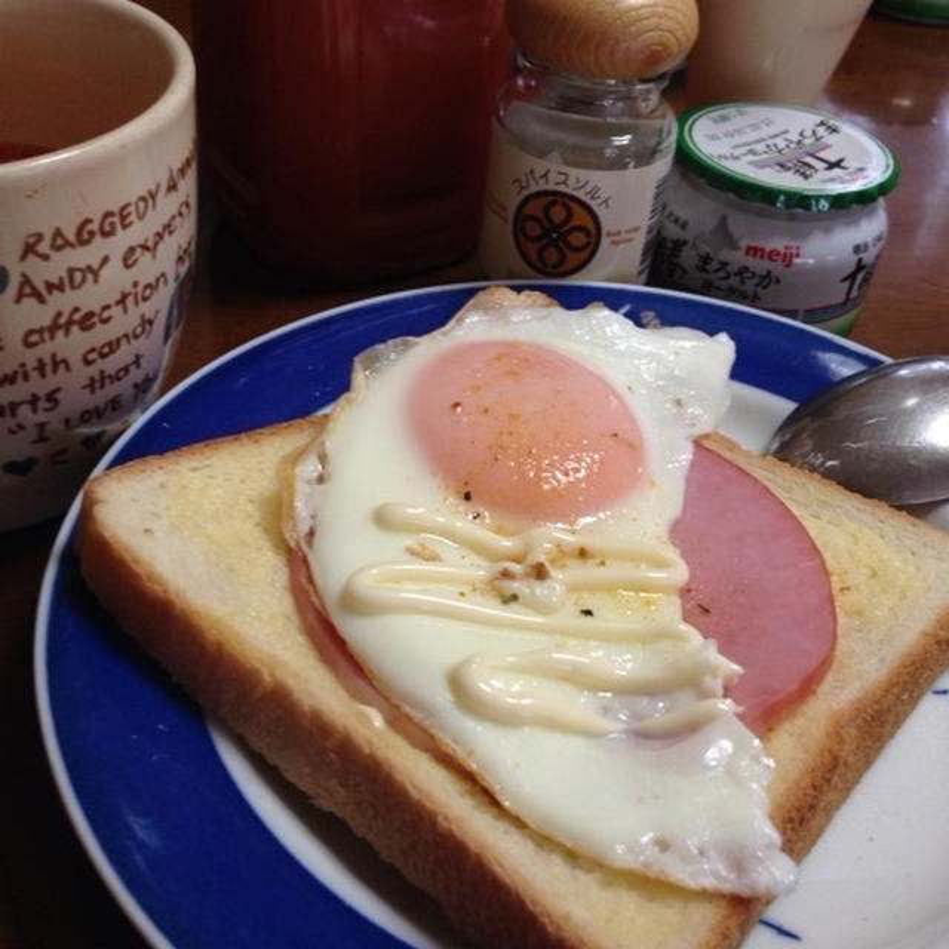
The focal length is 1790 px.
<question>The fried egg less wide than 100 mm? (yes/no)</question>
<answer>yes</answer>
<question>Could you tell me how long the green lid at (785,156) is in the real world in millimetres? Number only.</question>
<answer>51</answer>
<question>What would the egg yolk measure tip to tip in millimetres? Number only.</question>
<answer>46</answer>
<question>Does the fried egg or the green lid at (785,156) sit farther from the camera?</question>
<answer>green lid</answer>
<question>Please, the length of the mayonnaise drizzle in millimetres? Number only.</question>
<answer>67</answer>
